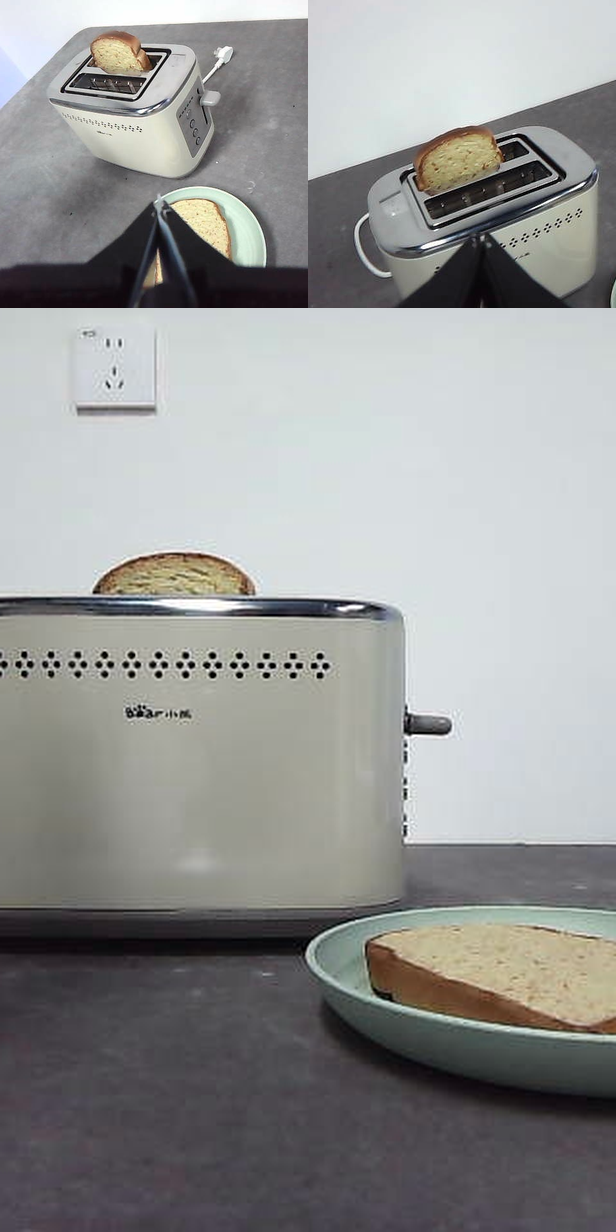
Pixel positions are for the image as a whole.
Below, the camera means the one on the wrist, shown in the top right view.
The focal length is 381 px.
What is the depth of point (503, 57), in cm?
85.6
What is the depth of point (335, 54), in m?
0.724
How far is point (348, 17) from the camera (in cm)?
70.1
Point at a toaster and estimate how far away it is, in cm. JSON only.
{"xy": [542, 227], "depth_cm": 39.4}
